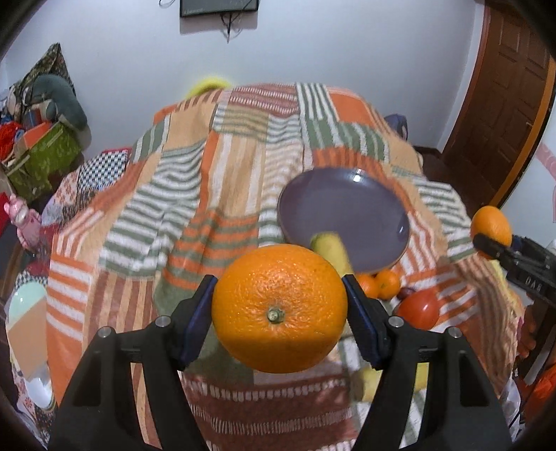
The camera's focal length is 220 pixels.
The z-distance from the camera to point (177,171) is 35 centimeters.
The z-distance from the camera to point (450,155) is 152 centimeters.
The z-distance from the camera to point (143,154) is 39 centimeters.
